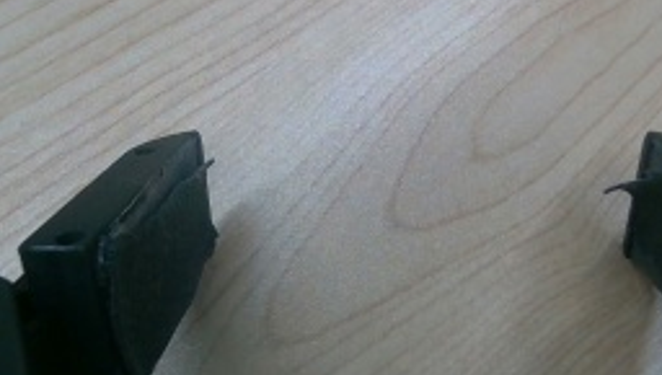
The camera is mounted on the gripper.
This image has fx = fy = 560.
Q: How far does the camera sit from pixel (171, 298), in centimeters? No need to be exact.
A: 8 cm
Q: How far off is pixel (334, 249) from whoever took this picture, in centimeters? No need to be exact.
A: 10 cm
Q: What is the depth value of pixel (562, 174), in centimeters? No need to be exact.
A: 11 cm
